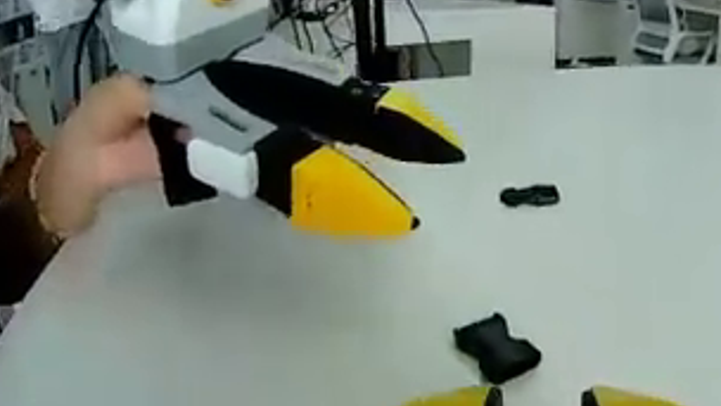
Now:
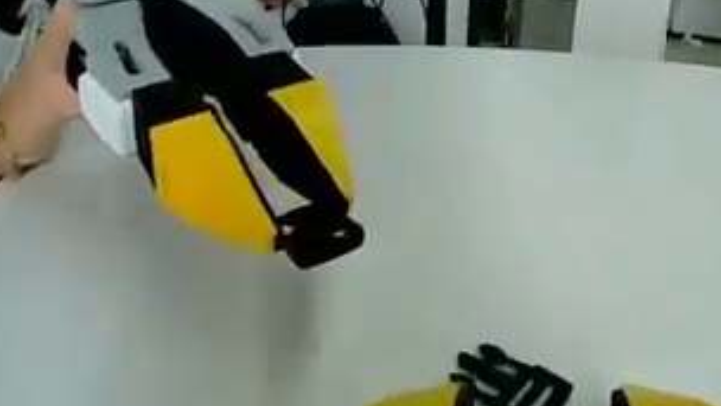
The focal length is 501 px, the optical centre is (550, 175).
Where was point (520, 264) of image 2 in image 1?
[509, 164]
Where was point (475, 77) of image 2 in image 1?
[434, 95]
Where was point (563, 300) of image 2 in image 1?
[537, 172]
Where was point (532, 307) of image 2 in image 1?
[522, 176]
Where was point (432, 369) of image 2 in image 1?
[485, 200]
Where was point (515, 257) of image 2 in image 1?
[505, 162]
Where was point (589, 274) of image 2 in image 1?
[546, 163]
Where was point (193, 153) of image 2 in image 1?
moved
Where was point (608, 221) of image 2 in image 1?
[548, 144]
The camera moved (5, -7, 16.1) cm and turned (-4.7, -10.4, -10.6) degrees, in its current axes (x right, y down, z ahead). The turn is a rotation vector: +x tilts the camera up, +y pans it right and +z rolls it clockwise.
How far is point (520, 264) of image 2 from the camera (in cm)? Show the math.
In image 1: (509, 164)
Lens distortion: small
Corrected for the turn = (509, 164) rotated by (4.7, 10.4, 10.6) degrees = (606, 124)
Disparity in y = 124 - 264 = -140 px
Pixels from centre = 124 - 175 = -51 px
Depth = (focal length * move down - pixels from centre * move ahead) / disparity = (501 * (-7) - (-51) * 16.1) / (-140) = (-3507 - (-821.1)) / (-140) = -2685.9 / (-140) = 19.2 cm
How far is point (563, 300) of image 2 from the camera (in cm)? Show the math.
In image 1: (537, 172)
Lens distortion: small
Corrected for the turn = (537, 172) rotated by (4.7, 10.4, 10.6) degrees = (633, 137)
Disparity in y = 137 - 300 = -163 px
Pixels from centre = 137 - 175 = -38 px
Depth = (focal length * move down - pixels from centre * move ahead) / disparity = (501 * (-7) - (-38) * 16.1) / (-163) = (-3507 - (-611.8)) / (-163) = -2895.2 / (-163) = 17.8 cm
